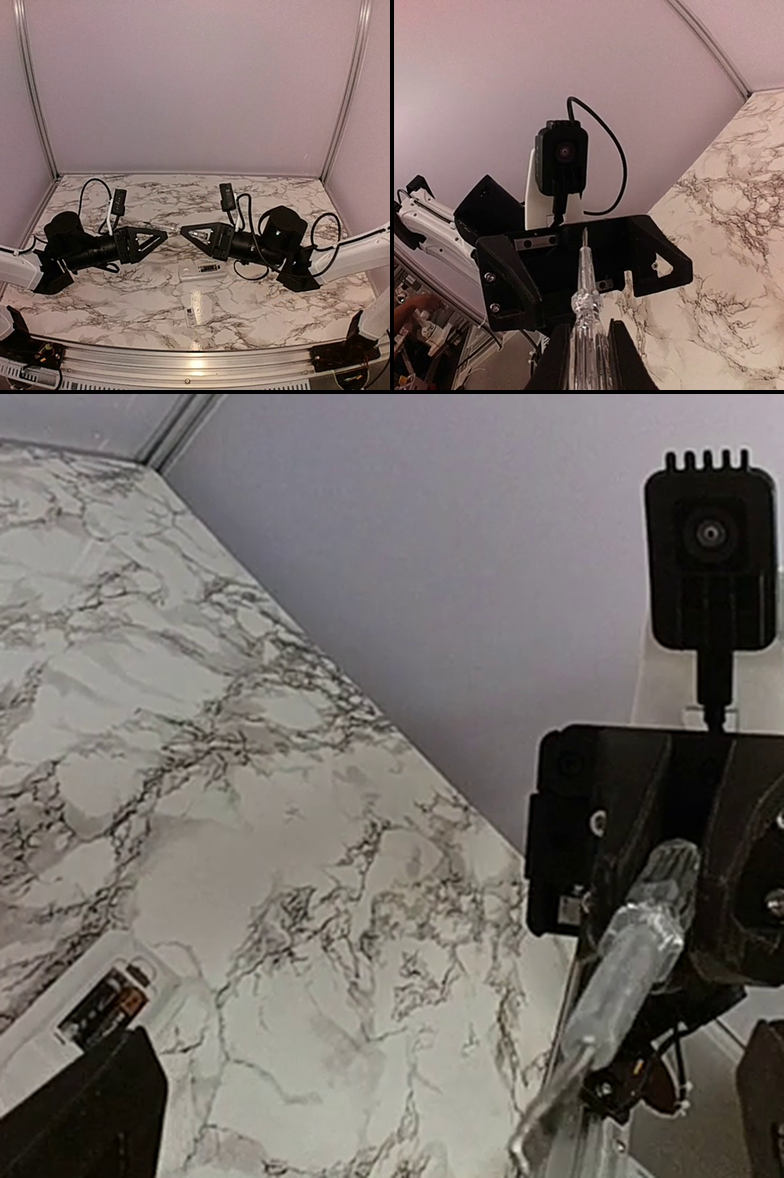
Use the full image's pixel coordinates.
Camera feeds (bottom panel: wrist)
<question>Would a move to the left bring the gripper in line with the screwdriver at column 626, row 973?</question>
<answer>No.</answer>
<question>Tell me the along-axis distance from the gripper's tips to the screwdriver at column 626, row 973. A rough figure will do. Tell me briefly.</question>
<answer>1 centimeter ahead.</answer>
